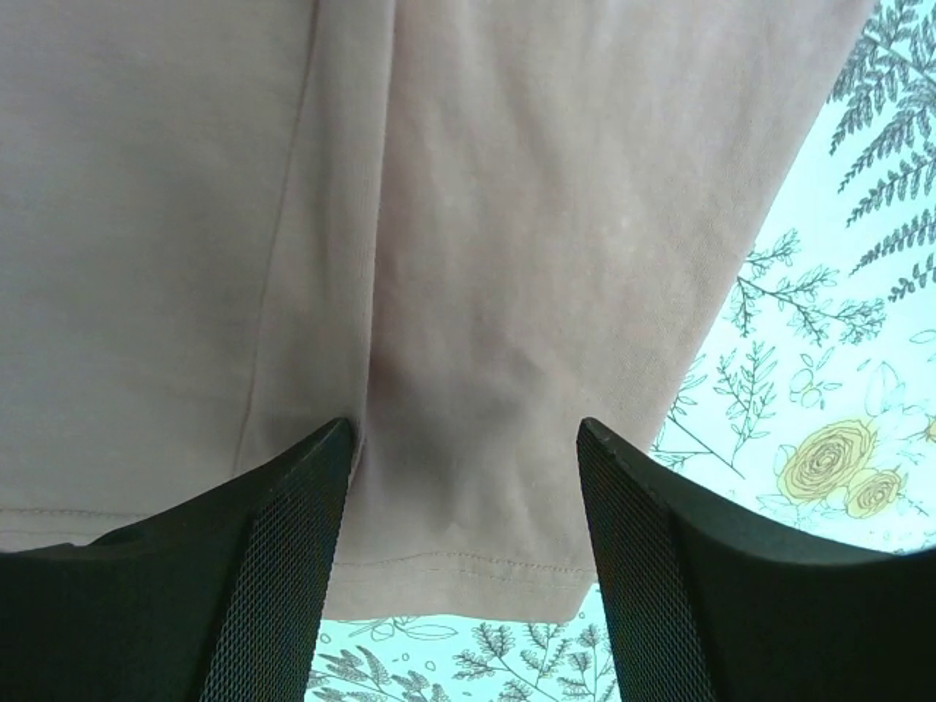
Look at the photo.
The separation between the fingertips and the floral cloth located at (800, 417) measures 13.6 cm.
